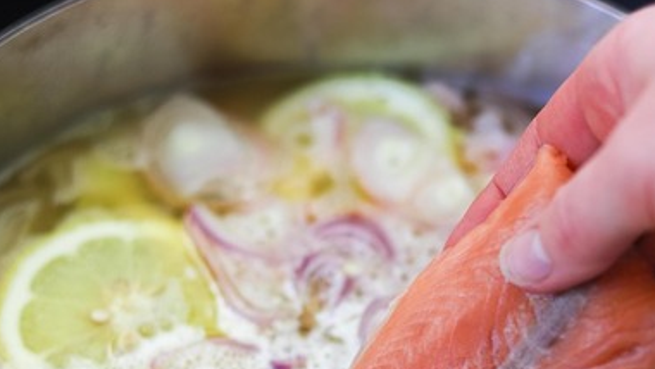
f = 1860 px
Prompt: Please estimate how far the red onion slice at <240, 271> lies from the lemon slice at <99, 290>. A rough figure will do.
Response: approximately 4 centimeters

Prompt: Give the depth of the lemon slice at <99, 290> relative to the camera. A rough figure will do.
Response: approximately 54 centimeters

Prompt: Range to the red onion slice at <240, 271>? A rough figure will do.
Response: approximately 55 centimeters

